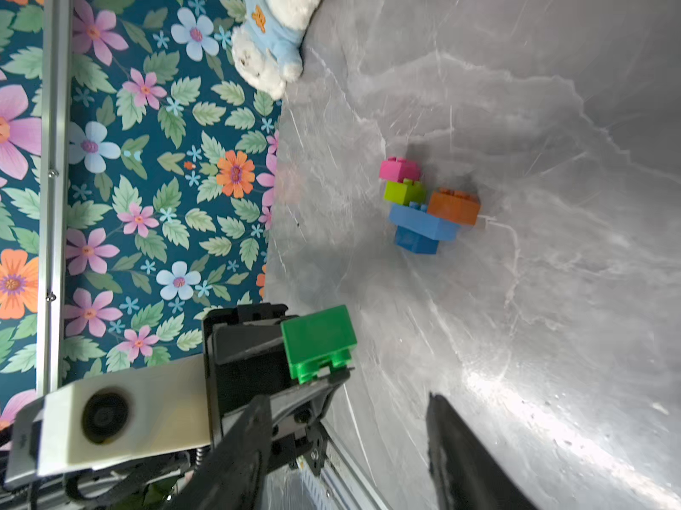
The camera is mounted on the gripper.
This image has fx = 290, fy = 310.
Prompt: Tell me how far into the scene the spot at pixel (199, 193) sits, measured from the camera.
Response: Roughly 64.9 centimetres

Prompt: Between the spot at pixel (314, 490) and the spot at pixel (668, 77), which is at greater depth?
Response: The spot at pixel (314, 490)

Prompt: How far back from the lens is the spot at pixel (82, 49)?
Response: Roughly 51.0 centimetres

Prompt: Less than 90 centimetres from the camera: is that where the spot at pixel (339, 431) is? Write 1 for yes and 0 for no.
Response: 1

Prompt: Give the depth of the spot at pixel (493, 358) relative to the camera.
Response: Roughly 24.2 centimetres

